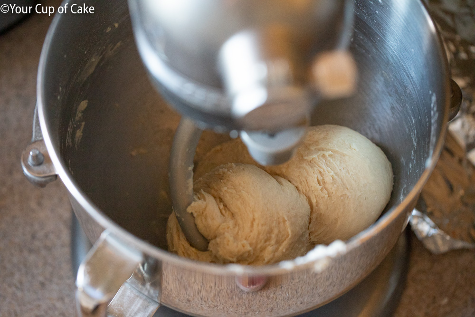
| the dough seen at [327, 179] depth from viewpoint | 46.4 centimeters |
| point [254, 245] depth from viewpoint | 44.8 centimeters |
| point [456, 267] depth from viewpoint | 53.0 centimeters |
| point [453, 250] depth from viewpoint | 53.5 centimeters |
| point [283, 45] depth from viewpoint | 29.6 centimeters |
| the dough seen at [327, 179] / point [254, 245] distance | 6.8 centimeters |
